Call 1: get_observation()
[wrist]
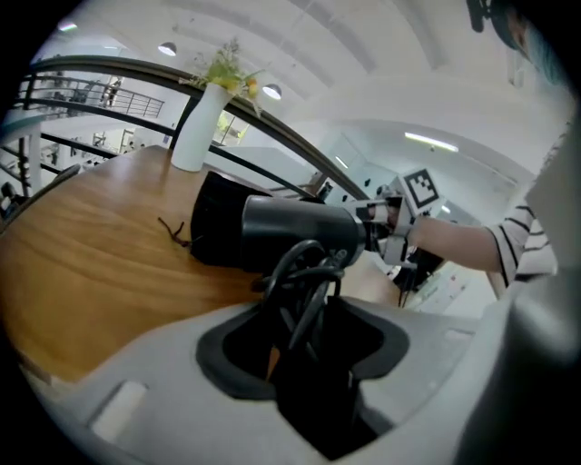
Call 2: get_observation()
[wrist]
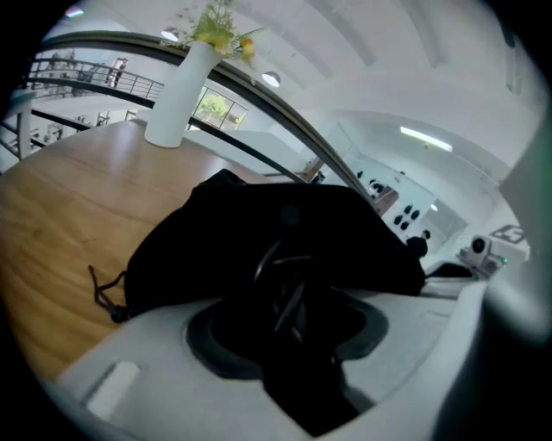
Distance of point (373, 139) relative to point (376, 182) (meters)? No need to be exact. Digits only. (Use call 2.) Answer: 1.18
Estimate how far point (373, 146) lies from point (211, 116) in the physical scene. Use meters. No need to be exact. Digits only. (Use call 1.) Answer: 4.33
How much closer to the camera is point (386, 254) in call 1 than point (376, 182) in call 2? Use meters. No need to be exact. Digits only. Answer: 2.93
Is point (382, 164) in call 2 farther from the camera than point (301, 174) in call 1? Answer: Yes
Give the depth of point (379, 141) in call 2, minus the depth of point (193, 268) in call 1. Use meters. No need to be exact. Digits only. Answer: 2.43
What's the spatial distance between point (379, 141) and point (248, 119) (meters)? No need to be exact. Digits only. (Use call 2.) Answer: 4.39
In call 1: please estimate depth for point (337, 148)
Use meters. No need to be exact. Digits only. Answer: 3.19
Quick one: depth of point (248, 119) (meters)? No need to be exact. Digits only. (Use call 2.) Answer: 4.11
